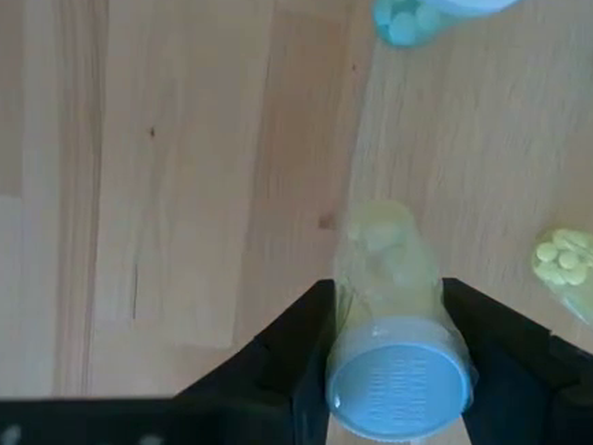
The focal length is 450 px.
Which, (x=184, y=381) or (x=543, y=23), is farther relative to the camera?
(x=184, y=381)

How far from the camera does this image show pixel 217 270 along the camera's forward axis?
0.307 m

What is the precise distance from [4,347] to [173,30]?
9.56 inches

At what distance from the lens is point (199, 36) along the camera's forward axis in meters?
0.273

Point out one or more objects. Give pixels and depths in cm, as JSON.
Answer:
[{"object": "shelf", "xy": [185, 185], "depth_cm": 29.4}, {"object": "yellow bottle", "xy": [388, 327], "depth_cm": 7.8}]

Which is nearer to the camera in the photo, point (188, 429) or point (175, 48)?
point (188, 429)

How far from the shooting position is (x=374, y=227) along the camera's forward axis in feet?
0.376

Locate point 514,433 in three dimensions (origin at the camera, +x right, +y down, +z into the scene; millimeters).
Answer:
(34, 33, 66)

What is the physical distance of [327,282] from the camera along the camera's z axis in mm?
103

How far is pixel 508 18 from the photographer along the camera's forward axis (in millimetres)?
130

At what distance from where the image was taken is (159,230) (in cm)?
30.2

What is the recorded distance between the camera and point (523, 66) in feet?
0.436

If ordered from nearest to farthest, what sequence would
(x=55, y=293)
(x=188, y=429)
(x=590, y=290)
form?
(x=188, y=429) → (x=590, y=290) → (x=55, y=293)

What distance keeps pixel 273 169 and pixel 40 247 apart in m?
0.161

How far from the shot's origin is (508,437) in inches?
2.68

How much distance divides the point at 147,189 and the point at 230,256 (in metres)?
0.068

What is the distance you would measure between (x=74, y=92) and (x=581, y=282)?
28.8cm

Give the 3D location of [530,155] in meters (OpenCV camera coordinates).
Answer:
(0.077, -0.022, 0.139)
